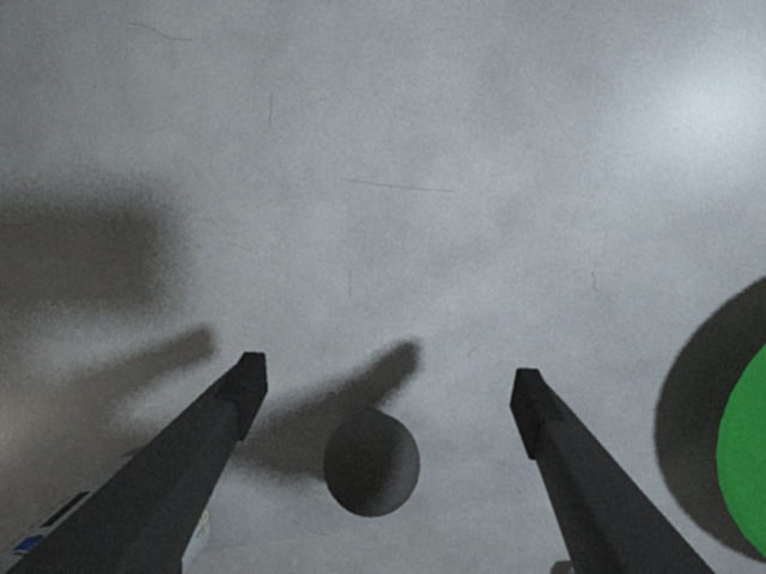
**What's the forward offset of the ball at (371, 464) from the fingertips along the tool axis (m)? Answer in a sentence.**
Projected onto the approach axis, the distance from the fingertips to the ball at (371, 464) comes to 0.018 m.

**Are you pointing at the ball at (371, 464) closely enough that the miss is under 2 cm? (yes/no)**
no

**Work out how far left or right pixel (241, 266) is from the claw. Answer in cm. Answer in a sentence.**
The off-center distance of pixel (241, 266) from the gripper centerline is 7.1 cm left.

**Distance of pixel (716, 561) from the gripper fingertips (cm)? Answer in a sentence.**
The gap between the jaw tips and pixel (716, 561) is about 19.2 cm.

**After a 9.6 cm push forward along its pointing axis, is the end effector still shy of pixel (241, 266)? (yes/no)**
no

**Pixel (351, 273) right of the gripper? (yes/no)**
no

